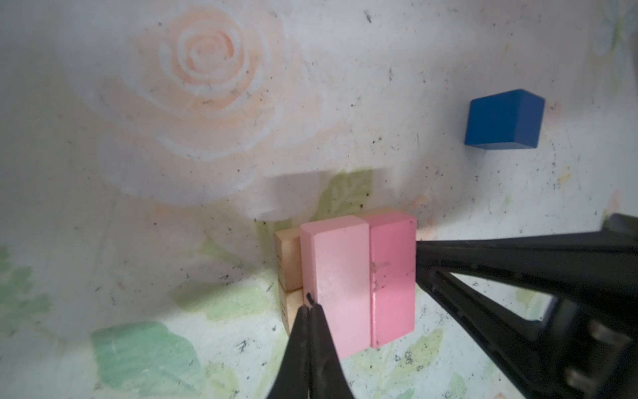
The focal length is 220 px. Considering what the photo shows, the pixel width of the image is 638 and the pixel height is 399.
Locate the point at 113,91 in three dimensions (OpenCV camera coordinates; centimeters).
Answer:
(-7.6, -3.6, 8.6)

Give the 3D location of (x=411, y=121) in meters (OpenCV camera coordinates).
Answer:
(0.064, -0.042, 0.142)

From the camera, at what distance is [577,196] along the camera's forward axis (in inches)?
9.46

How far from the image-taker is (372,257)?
0.347ft

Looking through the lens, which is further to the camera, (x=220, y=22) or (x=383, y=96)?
(x=383, y=96)

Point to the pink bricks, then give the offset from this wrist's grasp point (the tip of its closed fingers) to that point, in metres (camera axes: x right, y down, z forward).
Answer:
[359,283], offset (0.023, -0.012, 0.009)

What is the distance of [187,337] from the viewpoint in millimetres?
106

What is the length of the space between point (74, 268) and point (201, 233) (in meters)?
0.046

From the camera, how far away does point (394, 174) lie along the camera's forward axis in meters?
0.142

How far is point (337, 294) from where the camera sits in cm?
10.0

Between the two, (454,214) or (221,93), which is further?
(454,214)

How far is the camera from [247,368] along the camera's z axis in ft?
0.392

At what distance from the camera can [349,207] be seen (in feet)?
0.433

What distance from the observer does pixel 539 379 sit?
0.295 feet

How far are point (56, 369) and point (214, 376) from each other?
0.061 meters

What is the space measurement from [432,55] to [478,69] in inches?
1.80

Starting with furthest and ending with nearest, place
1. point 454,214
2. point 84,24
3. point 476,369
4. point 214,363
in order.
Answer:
point 476,369 → point 454,214 → point 214,363 → point 84,24

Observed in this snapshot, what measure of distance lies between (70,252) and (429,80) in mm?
199
